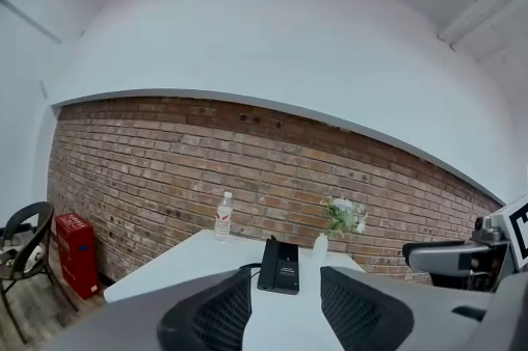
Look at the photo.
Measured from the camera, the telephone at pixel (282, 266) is 47 centimeters away.
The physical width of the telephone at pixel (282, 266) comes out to 12 centimeters.
